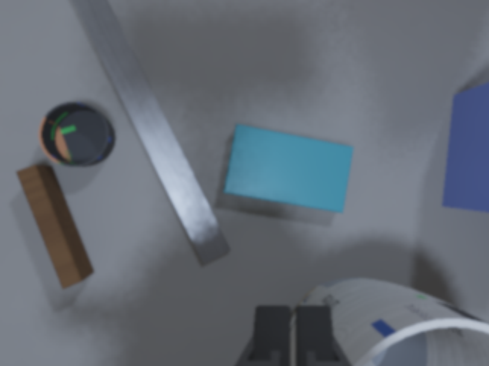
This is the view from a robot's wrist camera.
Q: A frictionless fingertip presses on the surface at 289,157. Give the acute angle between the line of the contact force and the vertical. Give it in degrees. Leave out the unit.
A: 0
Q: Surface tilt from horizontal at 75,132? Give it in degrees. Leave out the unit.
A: 0
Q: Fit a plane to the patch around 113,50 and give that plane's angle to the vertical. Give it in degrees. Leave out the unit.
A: 90
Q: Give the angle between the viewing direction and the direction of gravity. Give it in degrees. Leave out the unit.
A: 4
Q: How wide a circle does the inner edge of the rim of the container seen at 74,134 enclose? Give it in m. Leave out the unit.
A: 0.03
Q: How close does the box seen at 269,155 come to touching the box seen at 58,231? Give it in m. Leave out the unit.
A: 0.08
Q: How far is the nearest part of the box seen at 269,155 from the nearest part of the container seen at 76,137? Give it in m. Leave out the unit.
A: 0.06
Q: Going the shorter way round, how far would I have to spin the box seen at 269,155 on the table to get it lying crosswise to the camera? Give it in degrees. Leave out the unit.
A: 10
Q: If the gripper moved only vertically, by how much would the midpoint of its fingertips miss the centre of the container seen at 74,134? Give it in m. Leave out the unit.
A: 0.11
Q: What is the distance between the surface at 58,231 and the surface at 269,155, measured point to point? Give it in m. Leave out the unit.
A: 0.11
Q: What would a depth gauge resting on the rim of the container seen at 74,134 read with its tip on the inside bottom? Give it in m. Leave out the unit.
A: 0.02
